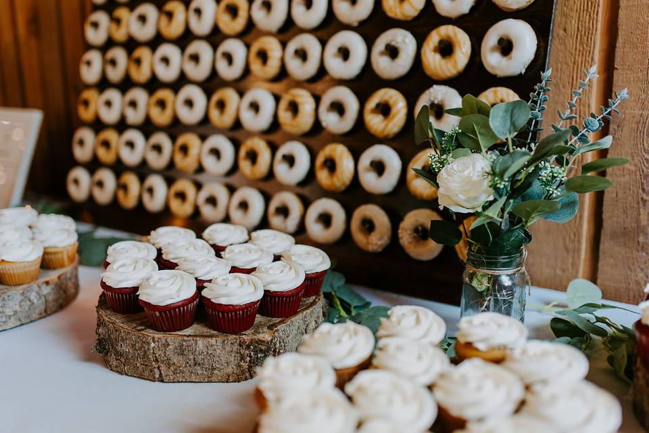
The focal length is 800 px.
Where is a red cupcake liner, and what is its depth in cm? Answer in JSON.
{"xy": [172, 314], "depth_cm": 94.6}
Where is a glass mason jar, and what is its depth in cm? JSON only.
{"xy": [495, 285], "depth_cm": 98.6}
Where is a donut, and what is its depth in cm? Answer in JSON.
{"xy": [508, 47], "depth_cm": 109.9}
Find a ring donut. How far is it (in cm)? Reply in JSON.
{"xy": [445, 52], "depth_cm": 114.9}
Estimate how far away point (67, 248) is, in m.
1.175
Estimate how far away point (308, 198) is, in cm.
131.6
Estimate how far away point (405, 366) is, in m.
0.792
